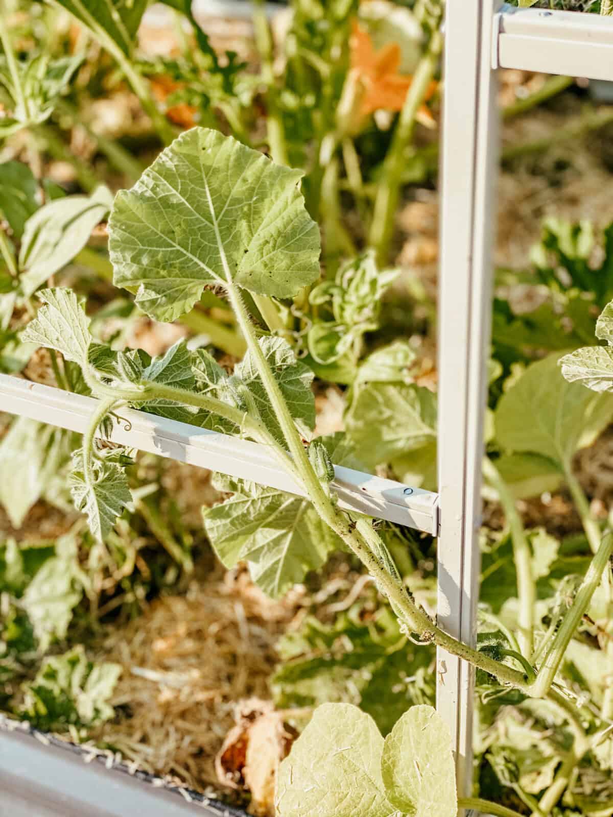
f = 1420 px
Prompt: Is the fuzzy green stem at pixel (399, 149) farther from the camera than the light green leaf underside at pixel (212, 225), or is it the other way around?
Response: the fuzzy green stem

Prompt: I'm trying to tell which is farther from the camera, the hairy vine stem at pixel (519, 559) or the point at (43, 627).
Response: the point at (43, 627)

Prompt: please estimate depth for the point at (555, 569)
Response: around 45.4in

Prompt: The light green leaf underside at pixel (212, 225) to the point at (372, 287), how far?
Response: around 9.8in

Prompt: Which of the point at (360, 486) and the point at (372, 287) is at the front, depth-wise?
Response: the point at (360, 486)

Prompt: How distant is the fuzzy green stem at pixel (399, 149) from the hairy vine stem at pixel (519, 559)?
Response: around 20.6in

